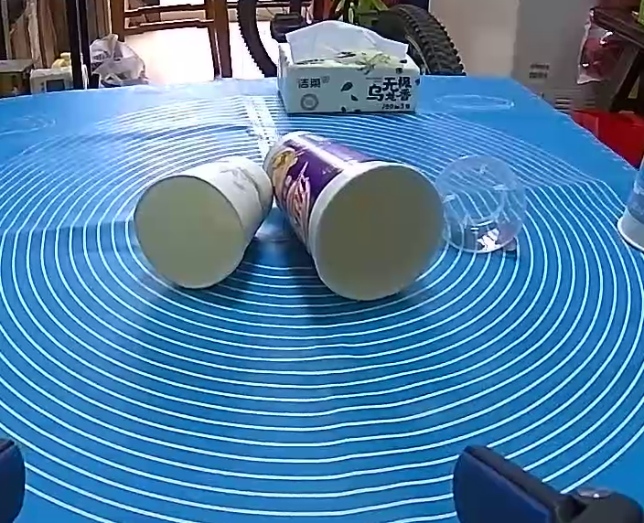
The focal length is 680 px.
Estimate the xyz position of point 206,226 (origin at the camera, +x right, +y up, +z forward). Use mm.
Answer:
(-65, 20, 382)

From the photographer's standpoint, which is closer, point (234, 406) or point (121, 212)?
point (234, 406)

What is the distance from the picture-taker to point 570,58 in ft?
5.210

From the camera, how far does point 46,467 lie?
0.276 meters

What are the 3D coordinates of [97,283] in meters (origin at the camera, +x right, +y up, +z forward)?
(-0.137, -0.013, 0.403)

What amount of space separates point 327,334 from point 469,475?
23.7 cm

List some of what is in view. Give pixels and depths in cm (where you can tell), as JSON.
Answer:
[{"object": "white paper cup", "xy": [202, 229], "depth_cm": 38.4}, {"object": "tissue box", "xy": [348, 80], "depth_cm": 66.0}, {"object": "blue mat", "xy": [243, 421], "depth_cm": 31.1}, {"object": "clear plastic cup", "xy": [483, 213]}, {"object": "purple cup", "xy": [358, 225], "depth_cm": 37.5}]

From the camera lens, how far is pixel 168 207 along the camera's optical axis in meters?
0.384

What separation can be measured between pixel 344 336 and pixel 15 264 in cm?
22.3

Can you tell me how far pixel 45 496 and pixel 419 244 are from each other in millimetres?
246

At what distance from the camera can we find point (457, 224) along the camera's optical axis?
486 mm

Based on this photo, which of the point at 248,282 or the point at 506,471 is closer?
the point at 506,471

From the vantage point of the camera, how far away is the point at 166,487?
0.273 m

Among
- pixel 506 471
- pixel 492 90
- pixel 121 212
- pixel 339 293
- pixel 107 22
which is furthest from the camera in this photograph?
pixel 107 22

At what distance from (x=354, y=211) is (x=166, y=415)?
14.7cm

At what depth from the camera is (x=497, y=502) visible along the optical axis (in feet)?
0.399

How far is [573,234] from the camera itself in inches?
19.05

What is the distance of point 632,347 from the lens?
0.370 m
